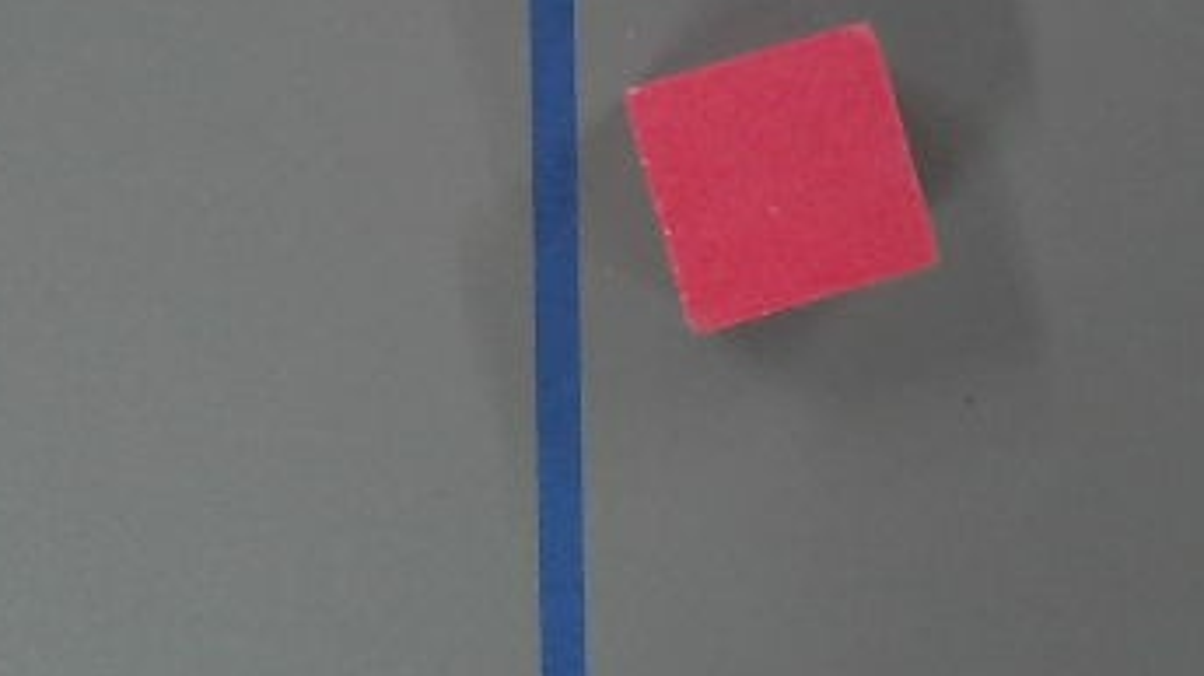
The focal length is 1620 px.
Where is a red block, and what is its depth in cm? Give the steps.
Location: (782, 180)
Endpoints: (654, 215), (906, 142)
Apparent span = sqrt((906 - 654)^2 + (215 - 142)^2) = 262 px
Physical span ≈ 5.0 cm
Depth = focal length * physical span / apparent span = 1620 * 5.0 / 262 = 30.9 cm
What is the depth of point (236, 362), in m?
0.354
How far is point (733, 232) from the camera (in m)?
0.307
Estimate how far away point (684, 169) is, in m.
0.307
